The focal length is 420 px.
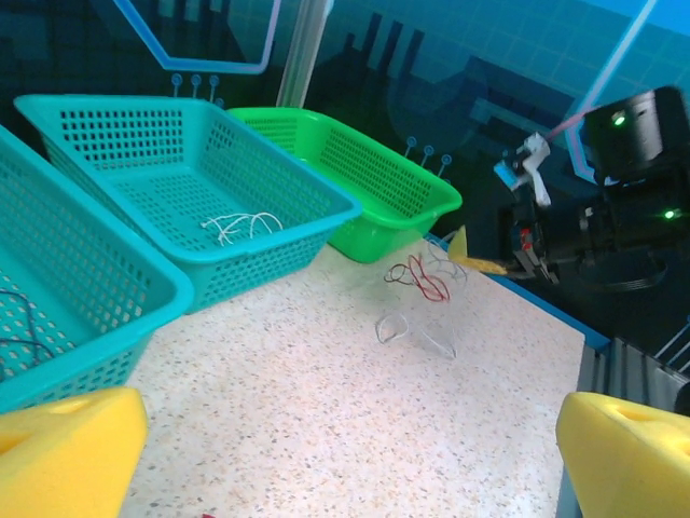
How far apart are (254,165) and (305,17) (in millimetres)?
355

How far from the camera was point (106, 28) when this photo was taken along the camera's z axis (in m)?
0.522

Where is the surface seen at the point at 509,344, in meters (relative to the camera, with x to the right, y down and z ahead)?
(0.222, 0.116, 0.564)

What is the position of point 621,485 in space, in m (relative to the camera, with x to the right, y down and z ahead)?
(0.049, 0.040, 0.073)

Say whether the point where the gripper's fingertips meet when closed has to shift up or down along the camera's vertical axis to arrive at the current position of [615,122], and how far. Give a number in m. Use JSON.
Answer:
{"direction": "up", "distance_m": 0.141}

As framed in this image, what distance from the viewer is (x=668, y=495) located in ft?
0.206

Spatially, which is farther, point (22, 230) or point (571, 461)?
point (22, 230)

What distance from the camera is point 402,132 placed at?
2.528 ft

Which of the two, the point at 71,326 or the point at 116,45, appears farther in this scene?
the point at 116,45

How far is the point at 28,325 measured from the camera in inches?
13.93

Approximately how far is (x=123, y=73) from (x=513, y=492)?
2.231 feet

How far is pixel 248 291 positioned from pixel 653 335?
2.024 ft

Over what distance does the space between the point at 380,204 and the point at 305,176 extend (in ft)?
0.841

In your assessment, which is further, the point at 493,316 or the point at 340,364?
the point at 493,316

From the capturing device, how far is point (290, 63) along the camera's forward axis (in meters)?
0.811

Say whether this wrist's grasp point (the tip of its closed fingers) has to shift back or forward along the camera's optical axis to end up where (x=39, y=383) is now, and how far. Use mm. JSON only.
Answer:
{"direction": "forward", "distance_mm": 123}

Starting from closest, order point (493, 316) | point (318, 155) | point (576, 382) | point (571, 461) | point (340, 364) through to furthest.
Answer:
point (571, 461) < point (340, 364) < point (576, 382) < point (493, 316) < point (318, 155)

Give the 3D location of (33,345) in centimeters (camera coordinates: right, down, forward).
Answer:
(-25.5, 7.2, 34.0)

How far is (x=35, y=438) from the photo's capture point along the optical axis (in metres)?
0.068

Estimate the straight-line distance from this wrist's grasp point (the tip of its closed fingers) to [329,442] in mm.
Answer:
295

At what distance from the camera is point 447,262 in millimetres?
702

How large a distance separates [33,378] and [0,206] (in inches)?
10.97

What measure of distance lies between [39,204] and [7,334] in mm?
116

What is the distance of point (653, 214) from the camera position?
12.95 inches

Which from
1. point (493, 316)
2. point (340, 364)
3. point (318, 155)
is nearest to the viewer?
point (340, 364)

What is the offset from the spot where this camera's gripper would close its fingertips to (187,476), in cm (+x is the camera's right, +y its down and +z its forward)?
(-11.6, 12.3, 20.8)

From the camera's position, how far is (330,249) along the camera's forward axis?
616mm
